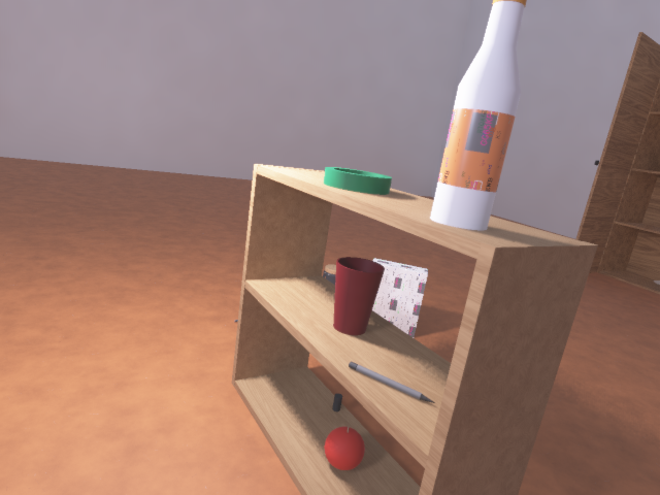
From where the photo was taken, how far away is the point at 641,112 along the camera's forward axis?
2.221m

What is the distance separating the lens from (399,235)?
2.674m

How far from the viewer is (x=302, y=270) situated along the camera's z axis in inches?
35.11

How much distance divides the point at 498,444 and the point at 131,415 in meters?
0.623

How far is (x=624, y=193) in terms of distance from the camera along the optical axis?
2377mm

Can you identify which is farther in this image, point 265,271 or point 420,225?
point 265,271

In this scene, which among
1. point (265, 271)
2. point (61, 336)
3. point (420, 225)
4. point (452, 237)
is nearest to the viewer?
point (452, 237)

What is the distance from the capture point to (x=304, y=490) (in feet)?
2.094

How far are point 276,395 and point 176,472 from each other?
24.5 centimetres

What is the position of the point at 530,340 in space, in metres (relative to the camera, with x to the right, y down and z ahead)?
(0.207, 0.096, 0.435)

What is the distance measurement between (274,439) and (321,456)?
8.6 cm

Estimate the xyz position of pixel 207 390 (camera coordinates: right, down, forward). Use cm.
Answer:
(-24.9, 29.1, 86.2)

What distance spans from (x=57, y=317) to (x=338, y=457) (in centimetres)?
81.2

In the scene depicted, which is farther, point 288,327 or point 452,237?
point 288,327

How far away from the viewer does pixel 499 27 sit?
1.303ft

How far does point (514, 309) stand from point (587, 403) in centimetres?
84.5

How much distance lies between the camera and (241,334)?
858 mm

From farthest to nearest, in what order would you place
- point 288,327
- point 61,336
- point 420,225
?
1. point 61,336
2. point 288,327
3. point 420,225

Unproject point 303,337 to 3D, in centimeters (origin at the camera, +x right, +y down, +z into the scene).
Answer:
(-4.0, 13.6, 63.5)

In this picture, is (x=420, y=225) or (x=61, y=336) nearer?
(x=420, y=225)

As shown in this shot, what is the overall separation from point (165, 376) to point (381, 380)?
1.784ft

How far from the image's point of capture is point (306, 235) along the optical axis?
0.871 metres

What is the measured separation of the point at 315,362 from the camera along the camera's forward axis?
1.030 metres
